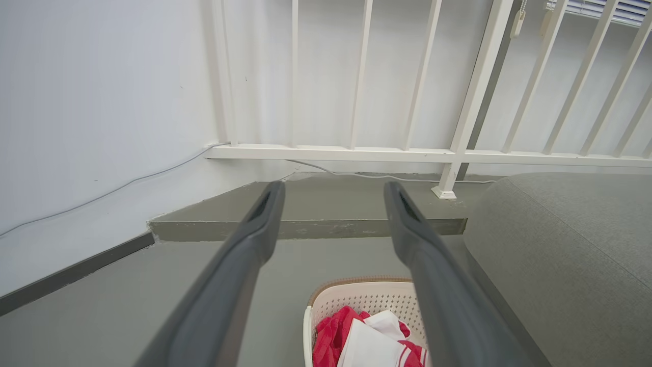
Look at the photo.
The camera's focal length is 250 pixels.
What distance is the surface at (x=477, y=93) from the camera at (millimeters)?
About 782 mm.
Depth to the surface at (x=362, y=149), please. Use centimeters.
About 84.2 cm.
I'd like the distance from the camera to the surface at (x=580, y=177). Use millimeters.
About 547 mm.
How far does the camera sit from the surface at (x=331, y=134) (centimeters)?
About 102.4 cm.
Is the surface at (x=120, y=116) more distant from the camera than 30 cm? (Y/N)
Y.
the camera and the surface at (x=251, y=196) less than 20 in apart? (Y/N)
N.
